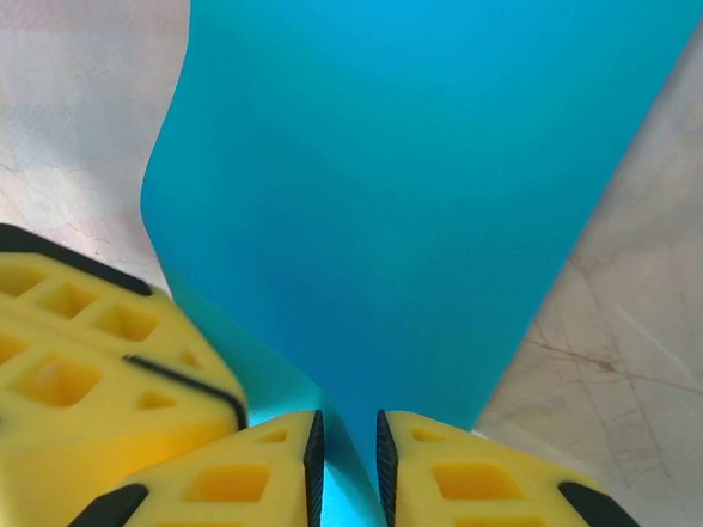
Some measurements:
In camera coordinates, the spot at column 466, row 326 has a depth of 90 millimeters.
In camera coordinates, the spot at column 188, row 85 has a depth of 117 millimeters.
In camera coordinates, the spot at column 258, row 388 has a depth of 137 millimeters.
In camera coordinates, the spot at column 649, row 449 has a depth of 78 millimeters.
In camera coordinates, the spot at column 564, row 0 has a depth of 65 millimeters.
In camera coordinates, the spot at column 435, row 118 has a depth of 81 millimeters.
